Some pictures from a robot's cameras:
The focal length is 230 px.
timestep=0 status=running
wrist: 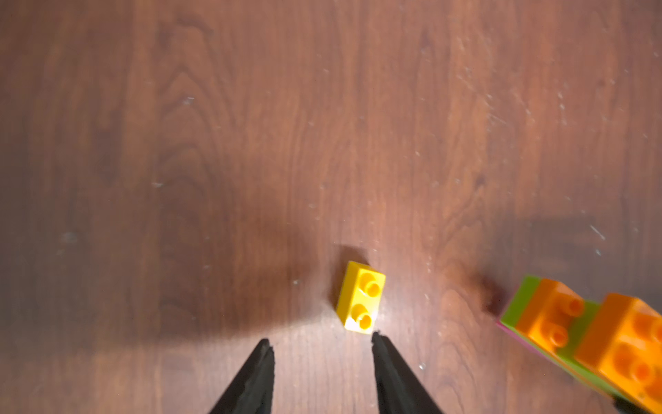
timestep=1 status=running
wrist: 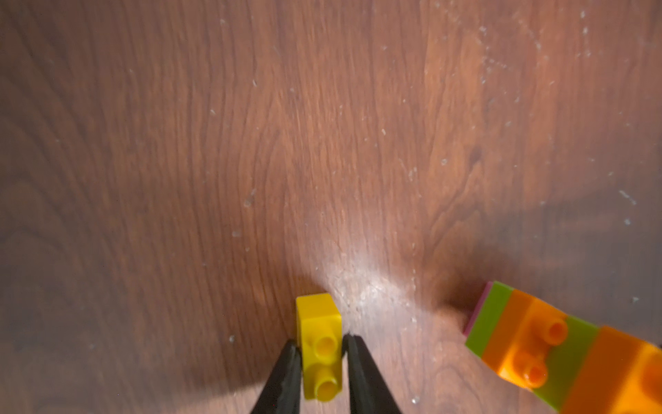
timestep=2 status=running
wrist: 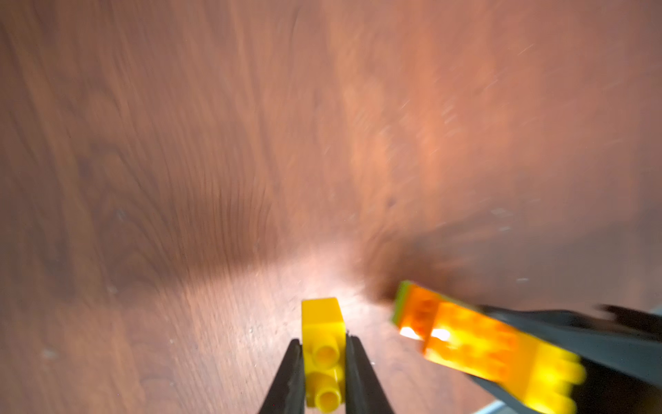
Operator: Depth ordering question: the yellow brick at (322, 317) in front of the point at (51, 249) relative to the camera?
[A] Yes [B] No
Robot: [A] Yes
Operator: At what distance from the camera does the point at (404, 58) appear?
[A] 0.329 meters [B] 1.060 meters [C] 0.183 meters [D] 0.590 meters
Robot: [C] 0.183 meters
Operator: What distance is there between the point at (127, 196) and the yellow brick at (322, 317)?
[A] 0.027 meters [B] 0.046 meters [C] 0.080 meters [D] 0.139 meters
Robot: [D] 0.139 meters
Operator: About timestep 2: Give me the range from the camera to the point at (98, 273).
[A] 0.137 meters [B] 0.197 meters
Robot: [A] 0.137 meters
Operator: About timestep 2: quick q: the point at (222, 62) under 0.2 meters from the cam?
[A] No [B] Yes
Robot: [B] Yes
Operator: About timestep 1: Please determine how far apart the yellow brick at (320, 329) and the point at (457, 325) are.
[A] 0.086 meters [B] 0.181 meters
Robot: [A] 0.086 meters
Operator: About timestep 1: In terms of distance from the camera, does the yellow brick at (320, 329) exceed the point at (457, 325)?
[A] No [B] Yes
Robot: [A] No
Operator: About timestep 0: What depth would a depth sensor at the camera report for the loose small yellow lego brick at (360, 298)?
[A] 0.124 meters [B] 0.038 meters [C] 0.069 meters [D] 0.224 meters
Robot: [A] 0.124 meters
